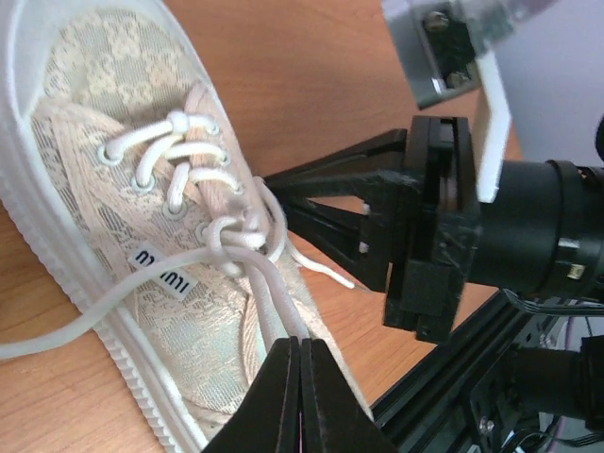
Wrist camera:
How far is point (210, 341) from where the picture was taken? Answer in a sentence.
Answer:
I'd say 13.7 centimetres.
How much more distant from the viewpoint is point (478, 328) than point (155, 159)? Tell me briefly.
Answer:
Around 24.2 centimetres deeper.
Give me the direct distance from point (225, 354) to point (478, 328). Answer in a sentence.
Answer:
The distance is about 33.7 centimetres.
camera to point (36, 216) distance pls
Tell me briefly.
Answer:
Close to 13.7 centimetres.
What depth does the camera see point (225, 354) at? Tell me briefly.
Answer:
Roughly 13.8 centimetres.
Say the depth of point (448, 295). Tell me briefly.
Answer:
Roughly 13.4 centimetres from the viewpoint.
